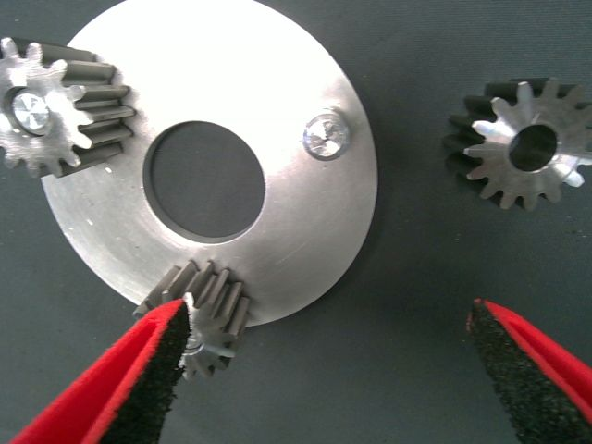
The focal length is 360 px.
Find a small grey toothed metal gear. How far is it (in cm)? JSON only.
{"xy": [62, 111], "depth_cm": 10.5}
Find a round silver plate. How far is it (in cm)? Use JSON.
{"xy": [228, 64], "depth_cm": 12.2}
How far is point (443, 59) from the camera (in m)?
0.124
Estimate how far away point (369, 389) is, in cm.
18.2
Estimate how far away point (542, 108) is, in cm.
10.6
